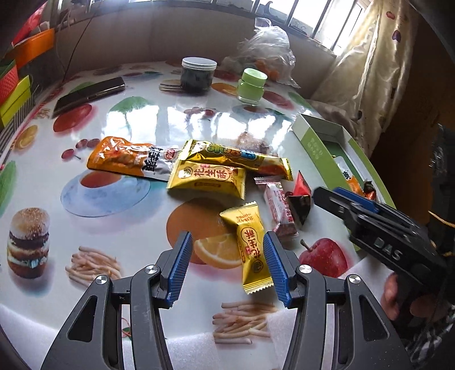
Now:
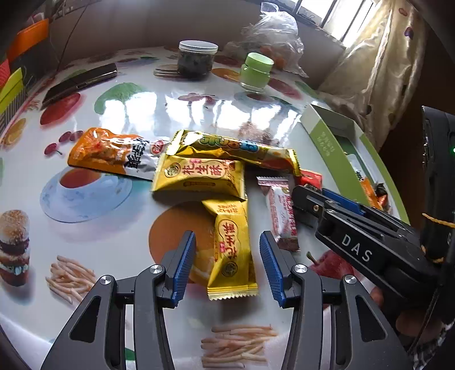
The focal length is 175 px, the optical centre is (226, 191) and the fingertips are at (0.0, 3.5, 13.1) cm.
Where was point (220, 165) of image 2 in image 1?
[225, 170]
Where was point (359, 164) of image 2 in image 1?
[347, 165]
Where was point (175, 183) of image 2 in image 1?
[188, 183]
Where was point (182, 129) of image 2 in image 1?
[191, 139]
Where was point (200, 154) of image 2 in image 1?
[207, 160]
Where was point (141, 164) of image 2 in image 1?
[157, 167]
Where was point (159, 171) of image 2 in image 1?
[174, 173]
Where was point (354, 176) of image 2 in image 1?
[341, 175]
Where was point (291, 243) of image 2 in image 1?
[289, 228]
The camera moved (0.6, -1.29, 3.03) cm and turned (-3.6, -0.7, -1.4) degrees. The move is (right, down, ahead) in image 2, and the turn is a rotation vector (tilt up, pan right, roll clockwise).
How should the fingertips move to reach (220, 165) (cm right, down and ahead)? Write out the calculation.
In image 1: (225, 170)
Lens distortion: small
Without the rotation = (225, 170) rotated by (3.6, 0.7, 1.4) degrees = (228, 159)
Shift in x = 228 - 220 = 8 px, too small to triangulate
Depth by eye: about 14.3 cm
Right of the camera = (x - centre x) * depth / focal length = (220 - 226) * 14.3 / 175 = -0.5 cm
Down from the camera = (y - centre y) * depth / focal length = (165 - 191) * 14.3 / 175 = -2.1 cm
From the fingertips = (right, down, depth) - fingertips = (-0.5, -2.1, 14.3) - (0.0, 3.5, 13.1) = (-0.5, -5.6, 1.2) cm
Would the fingertips close on that exact spot? no
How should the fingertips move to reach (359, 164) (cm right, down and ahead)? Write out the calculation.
In image 1: (347, 165)
Lens distortion: too large to triangulate
Depth by eye: about 20.4 cm
Right of the camera: about 20.0 cm
Down from the camera: about -4.0 cm
From the fingertips = (right, down, depth) - fingertips = (20.0, -4.0, 20.4) - (0.0, 3.5, 13.1) = (20.0, -7.5, 7.3) cm
Would the fingertips close on that exact spot? no
